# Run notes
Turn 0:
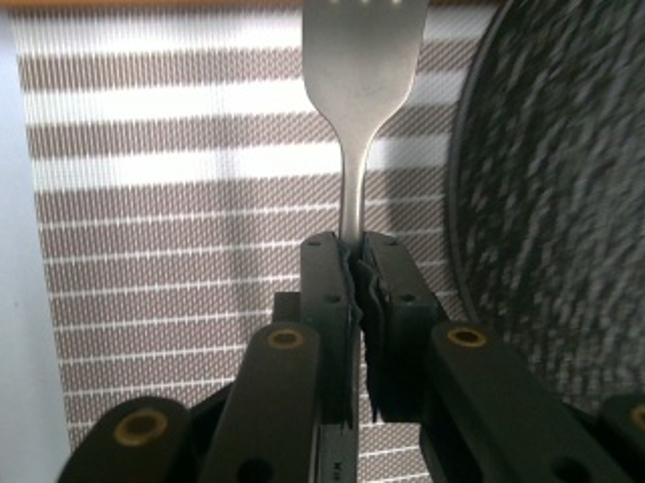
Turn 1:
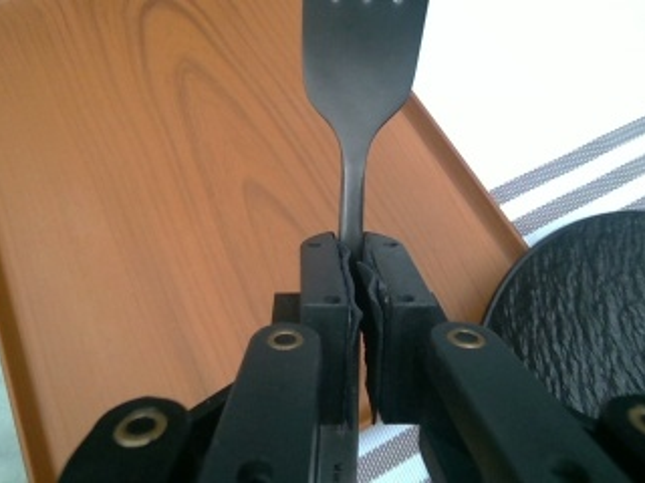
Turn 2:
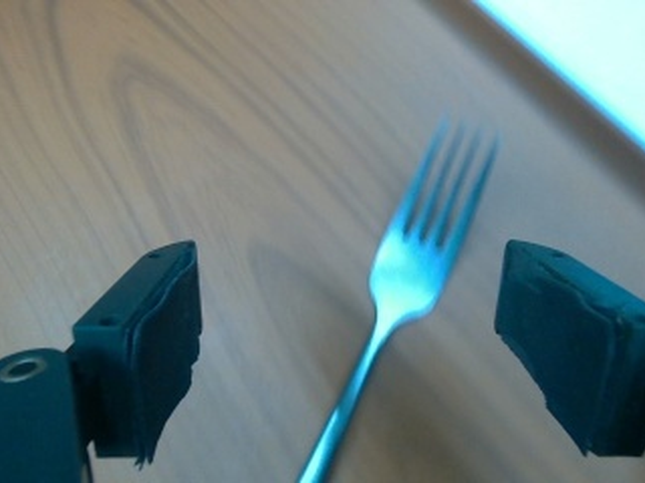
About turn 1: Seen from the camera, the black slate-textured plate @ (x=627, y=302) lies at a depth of 227 mm.
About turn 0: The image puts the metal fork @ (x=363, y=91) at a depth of 98 mm.
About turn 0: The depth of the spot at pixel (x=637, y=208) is 170 mm.
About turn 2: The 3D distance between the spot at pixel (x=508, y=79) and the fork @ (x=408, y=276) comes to 82 mm.
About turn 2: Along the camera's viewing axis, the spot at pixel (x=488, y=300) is 143 mm out.
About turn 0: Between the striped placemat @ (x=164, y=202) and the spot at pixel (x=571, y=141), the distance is 148 mm.
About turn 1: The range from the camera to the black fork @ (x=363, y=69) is 102 mm.
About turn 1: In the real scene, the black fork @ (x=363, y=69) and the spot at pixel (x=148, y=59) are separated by 247 mm, point to point.
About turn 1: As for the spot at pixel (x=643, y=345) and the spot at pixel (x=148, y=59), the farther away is the spot at pixel (x=148, y=59).
